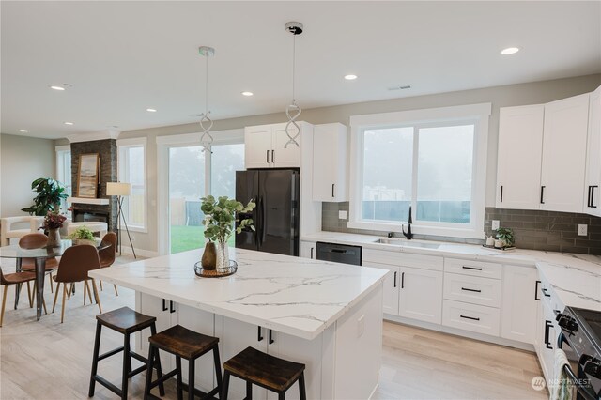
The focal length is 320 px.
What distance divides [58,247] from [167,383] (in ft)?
8.23

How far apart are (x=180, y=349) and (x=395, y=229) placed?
302cm

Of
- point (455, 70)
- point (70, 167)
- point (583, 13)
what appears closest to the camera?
point (583, 13)

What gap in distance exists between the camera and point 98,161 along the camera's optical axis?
6.97 m

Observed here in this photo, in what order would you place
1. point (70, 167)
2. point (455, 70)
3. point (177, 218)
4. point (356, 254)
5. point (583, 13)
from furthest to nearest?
point (70, 167) → point (177, 218) → point (356, 254) → point (455, 70) → point (583, 13)

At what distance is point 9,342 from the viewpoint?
3070mm

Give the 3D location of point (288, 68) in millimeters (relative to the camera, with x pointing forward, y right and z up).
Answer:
(3047, -111, 1244)

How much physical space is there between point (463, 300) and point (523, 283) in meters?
0.55

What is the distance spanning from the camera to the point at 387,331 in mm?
3430

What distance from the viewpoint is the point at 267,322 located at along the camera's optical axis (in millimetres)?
1517

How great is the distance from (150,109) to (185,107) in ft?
1.94

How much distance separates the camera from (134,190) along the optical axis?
691 centimetres

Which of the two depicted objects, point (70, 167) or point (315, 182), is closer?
point (315, 182)

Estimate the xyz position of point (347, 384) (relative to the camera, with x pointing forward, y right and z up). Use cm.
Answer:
(193, 28, -110)

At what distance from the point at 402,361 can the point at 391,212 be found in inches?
77.0

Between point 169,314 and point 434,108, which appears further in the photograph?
point 434,108

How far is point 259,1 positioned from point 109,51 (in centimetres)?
157

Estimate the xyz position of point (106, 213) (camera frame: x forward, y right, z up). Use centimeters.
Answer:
(691, -414, -29)

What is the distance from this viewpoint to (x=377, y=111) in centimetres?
418

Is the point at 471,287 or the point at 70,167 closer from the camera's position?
the point at 471,287

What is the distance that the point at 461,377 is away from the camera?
2604 mm

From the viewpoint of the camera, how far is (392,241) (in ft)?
13.3

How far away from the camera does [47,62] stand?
3.00 meters
